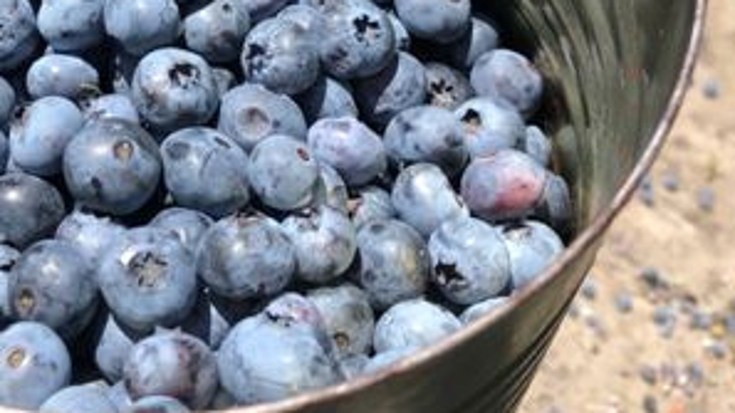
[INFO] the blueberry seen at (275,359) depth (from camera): 0.334 m
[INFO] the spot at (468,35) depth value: 0.400 m
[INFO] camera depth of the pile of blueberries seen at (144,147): 0.371 m
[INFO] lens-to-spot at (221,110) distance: 0.386 m
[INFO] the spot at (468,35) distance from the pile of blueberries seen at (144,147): 0.066 m
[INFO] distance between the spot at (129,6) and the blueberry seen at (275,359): 0.077 m
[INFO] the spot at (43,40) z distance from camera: 0.399 m
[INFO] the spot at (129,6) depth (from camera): 0.386 m
